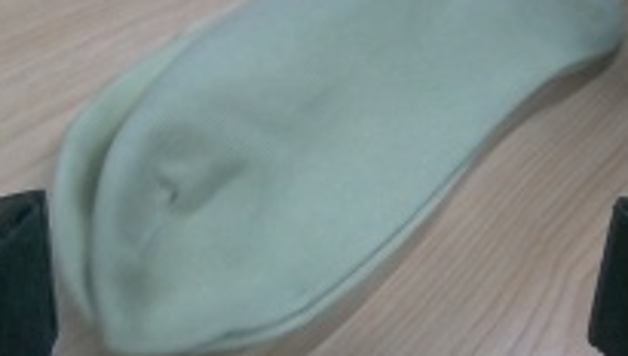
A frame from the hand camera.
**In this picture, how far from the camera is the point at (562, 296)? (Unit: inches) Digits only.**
6.6

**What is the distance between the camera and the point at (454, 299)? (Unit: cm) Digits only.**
16.0

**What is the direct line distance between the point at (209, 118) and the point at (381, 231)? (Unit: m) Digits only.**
0.047

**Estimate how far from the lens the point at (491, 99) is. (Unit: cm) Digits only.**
18.5

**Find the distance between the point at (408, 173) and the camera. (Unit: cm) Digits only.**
16.7

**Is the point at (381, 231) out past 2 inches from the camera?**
Yes.

